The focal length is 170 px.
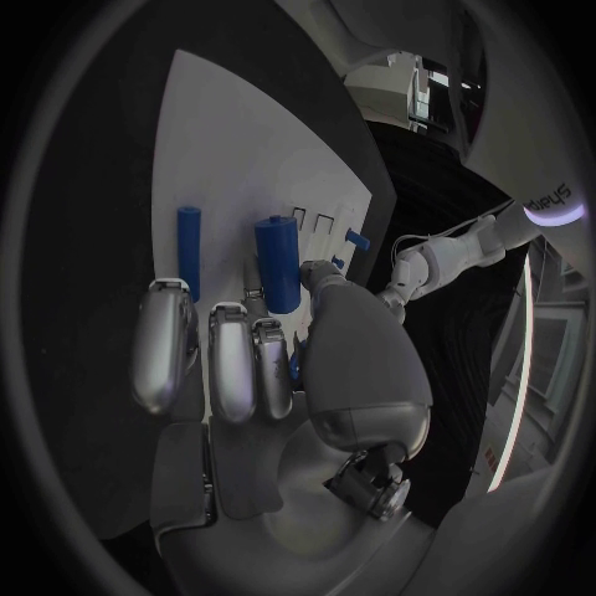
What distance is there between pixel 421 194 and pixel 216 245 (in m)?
1.498

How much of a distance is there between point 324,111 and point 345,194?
0.117 m

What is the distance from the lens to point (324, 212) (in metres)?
0.213

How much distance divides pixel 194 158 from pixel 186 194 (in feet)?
0.060

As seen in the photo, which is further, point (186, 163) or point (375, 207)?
point (375, 207)

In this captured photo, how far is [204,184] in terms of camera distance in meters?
0.090

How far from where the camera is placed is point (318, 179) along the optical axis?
17.6 cm

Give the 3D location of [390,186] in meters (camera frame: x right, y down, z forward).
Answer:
(0.321, -0.293, 0.455)

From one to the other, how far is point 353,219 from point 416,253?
22.0 cm

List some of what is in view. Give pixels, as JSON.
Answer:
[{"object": "blue peg", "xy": [279, 262]}]

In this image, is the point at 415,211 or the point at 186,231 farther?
the point at 415,211

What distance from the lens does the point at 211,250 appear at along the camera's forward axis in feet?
0.378

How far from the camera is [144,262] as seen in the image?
8.0 centimetres

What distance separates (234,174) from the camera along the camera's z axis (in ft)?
0.338

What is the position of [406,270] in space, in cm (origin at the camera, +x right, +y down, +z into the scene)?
(27.4, -5.3, 35.1)

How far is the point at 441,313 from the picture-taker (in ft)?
2.664

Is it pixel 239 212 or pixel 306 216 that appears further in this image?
pixel 306 216

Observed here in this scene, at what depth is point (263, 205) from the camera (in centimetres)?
13.6
